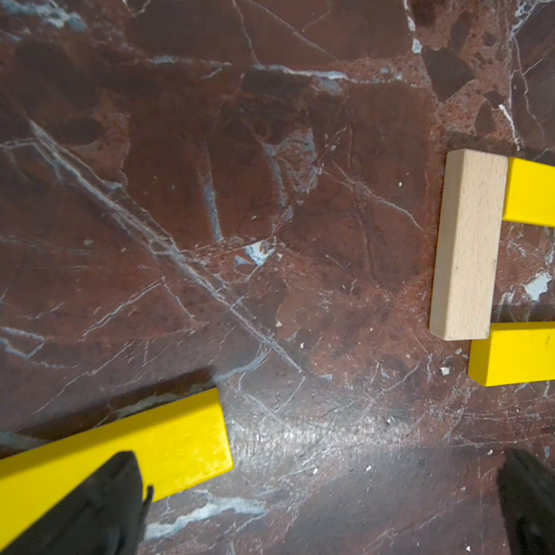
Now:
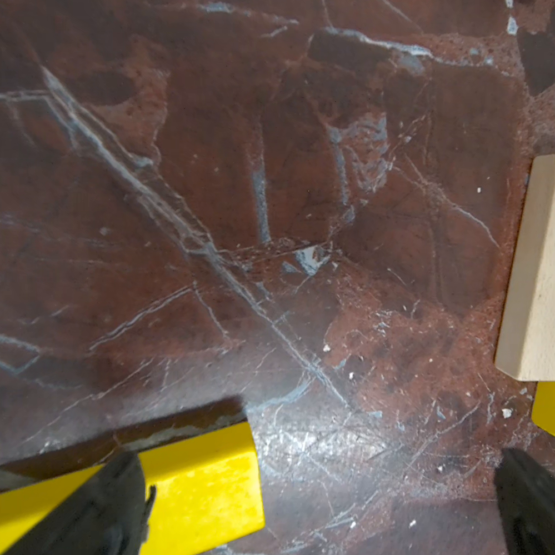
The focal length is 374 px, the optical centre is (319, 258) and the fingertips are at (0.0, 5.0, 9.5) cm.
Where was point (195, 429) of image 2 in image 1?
[173, 395]
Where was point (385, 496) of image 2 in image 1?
[342, 446]
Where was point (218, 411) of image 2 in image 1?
[191, 381]
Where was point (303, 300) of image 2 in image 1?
[255, 286]
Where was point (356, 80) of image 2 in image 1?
[283, 104]
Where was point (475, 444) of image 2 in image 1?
[418, 399]
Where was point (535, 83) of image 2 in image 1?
[442, 90]
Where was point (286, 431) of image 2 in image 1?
[250, 395]
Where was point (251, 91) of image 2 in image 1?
[197, 122]
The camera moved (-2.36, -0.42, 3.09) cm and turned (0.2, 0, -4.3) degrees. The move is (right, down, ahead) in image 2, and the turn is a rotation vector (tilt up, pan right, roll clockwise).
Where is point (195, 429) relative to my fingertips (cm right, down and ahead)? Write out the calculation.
Same point in image 1: (173, 395)
Lens distortion: small
With the camera's turn undone = (173, 395) rotated by (-0.2, 0, 4.3) degrees = (163, 385)
Parallax in y = 385 - 429 = -44 px
Pixels from centre = 385 - 258 = 127 px
Depth = (focal length · move down - pixels from centre · move ahead) / parallax = (374 · (-0.42) - 127 · 3.09) / (-44) = (-157.08 - 392.43) / (-44) = -549.51 / (-44) = 12.5 cm
Right of the camera ≈ -4.2 cm
Down from the camera ≈ 5.3 cm
From the fingertips = (right, down, depth) - fingertips = (-4.2, 5.3, 12.5) - (0.0, 5.0, 9.5) = (-4.2, 0.3, 3.0) cm
Between the fingers? no
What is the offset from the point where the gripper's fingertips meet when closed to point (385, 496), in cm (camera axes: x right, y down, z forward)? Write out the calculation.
Same point in image 1: (342, 446)
Lens distortion: small
With the camera's turn undone = (342, 446) rotated by (-0.2, 0, 4.3) degrees = (328, 449)
Parallax in x = 328 - 385 = -57 px
Pixels from centre = 328 - 319 = 9 px
Depth = (focal length · move right - pixels from centre · move ahead) / parallax = (374 · (-2.36) - 9 · 3.09) / (-57) = (-882.64 - 27.81) / (-57) = -910.45 / (-57) = 16.0 cm
Right of the camera ≈ 2.8 cm
Down from the camera ≈ 9.5 cm
From the fingertips = (right, down, depth) - fingertips = (2.8, 9.5, 16.0) - (0.0, 5.0, 9.5) = (2.8, 4.5, 6.5) cm
Between the fingers? no
